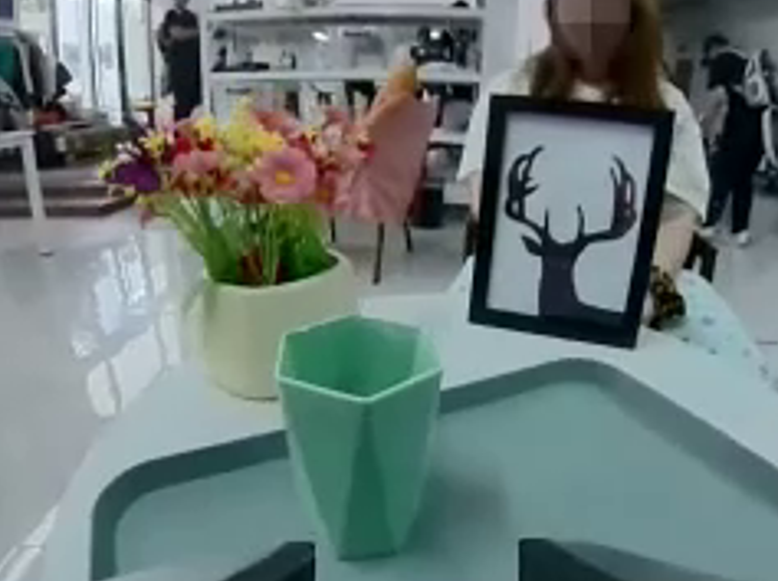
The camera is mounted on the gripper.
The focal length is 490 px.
The cup has a width of 2.1 inches.
The maximum extent of the cup is roughly 4.2 inches.
